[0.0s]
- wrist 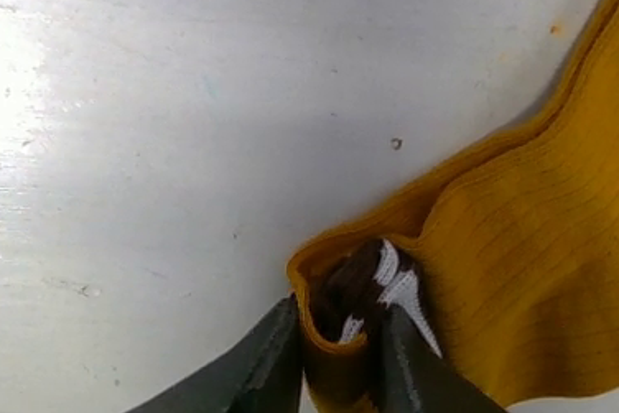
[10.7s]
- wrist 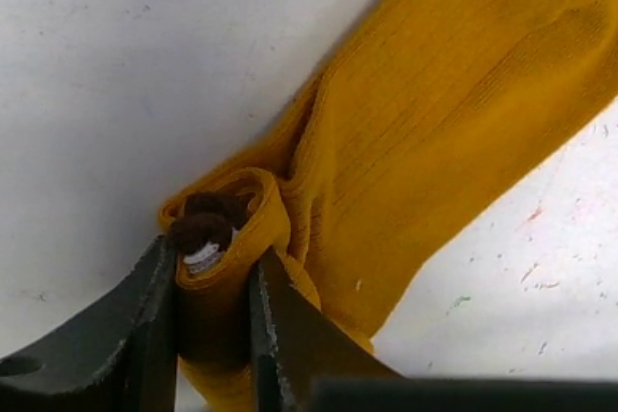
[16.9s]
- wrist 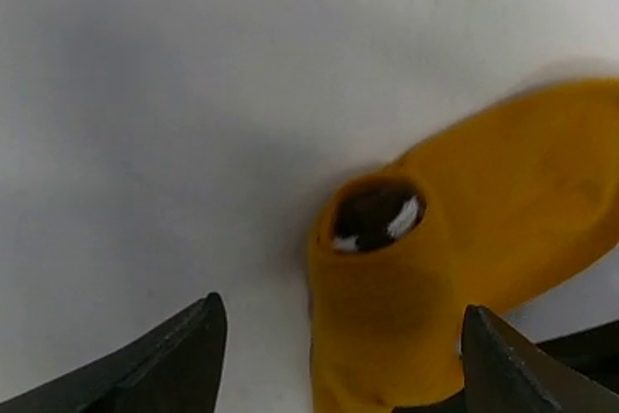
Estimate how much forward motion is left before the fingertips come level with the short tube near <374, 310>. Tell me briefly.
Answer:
0.7 inches along the approach axis.
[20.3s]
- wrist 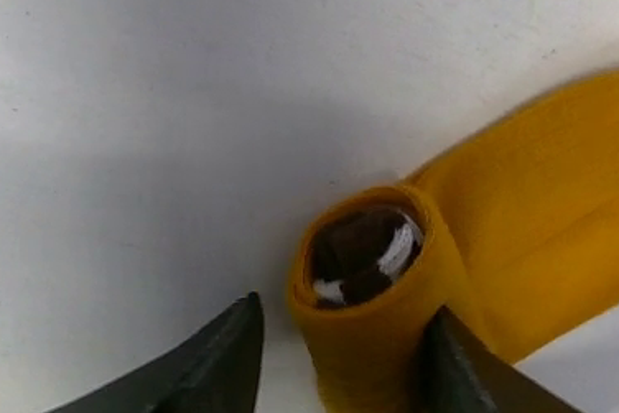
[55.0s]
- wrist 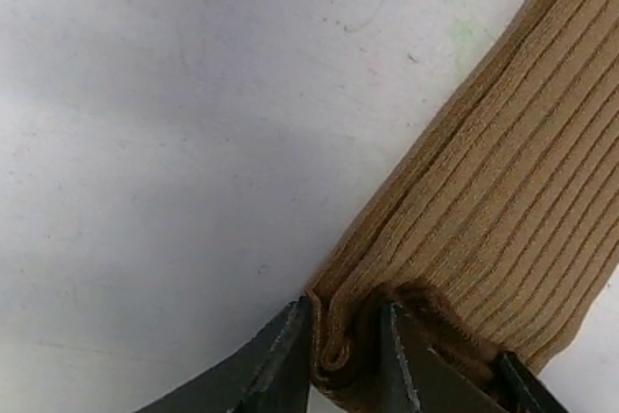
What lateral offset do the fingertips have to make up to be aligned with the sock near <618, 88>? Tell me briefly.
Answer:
Best guess: 2.6 inches right.
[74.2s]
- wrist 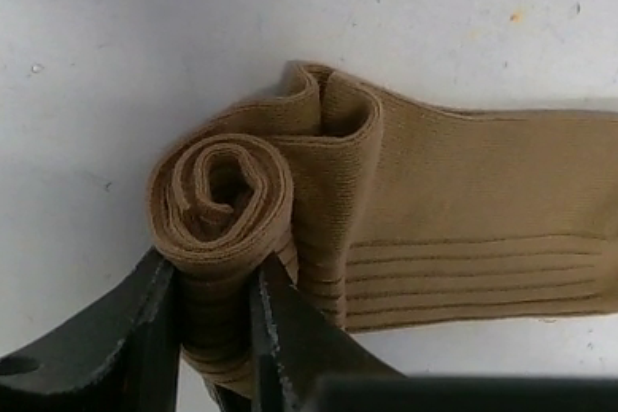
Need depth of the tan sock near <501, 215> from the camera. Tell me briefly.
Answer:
Roughly 7.9 inches.
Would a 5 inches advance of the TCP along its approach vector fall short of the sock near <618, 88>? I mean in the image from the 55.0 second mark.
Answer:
No
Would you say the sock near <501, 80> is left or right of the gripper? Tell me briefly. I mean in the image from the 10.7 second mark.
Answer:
Going by the photo, right.
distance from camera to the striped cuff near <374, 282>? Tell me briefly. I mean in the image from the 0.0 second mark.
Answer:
Depth: 5.8 inches.
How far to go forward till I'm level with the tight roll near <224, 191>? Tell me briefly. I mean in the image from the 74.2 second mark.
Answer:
Around 0.4 inches forward.
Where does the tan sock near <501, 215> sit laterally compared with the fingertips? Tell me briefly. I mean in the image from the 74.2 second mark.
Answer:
It's 3.5 inches right.
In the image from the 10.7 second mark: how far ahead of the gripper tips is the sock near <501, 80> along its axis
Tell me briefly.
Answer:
Looks like 1.8 inches.
